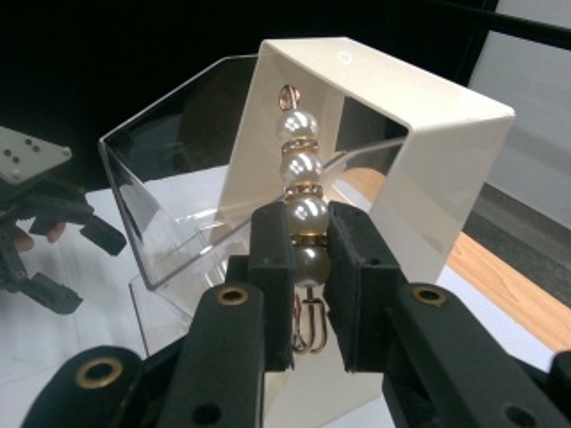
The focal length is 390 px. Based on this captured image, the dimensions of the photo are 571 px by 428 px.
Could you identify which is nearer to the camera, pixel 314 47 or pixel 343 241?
pixel 343 241

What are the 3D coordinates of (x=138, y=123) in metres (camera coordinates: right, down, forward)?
(-0.087, -0.053, 0.226)

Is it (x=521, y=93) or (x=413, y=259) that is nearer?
(x=413, y=259)

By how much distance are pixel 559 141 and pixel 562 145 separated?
1.8cm

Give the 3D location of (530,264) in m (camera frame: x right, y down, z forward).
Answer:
(0.921, 0.191, 1.481)

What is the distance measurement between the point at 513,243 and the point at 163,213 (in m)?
1.657

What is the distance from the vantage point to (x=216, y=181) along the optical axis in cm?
29.1

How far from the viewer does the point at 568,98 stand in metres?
1.398

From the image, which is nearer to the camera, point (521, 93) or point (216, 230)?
point (216, 230)

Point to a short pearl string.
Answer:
(300, 214)

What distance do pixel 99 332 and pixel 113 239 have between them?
0.085m

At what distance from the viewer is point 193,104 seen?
0.240 meters

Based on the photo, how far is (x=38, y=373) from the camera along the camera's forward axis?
0.310 metres

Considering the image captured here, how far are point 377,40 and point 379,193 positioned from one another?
49.71 inches

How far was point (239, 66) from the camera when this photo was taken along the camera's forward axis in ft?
0.790

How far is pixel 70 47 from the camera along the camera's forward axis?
67.7cm

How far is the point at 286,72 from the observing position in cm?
25.6

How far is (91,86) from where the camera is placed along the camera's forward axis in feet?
2.417
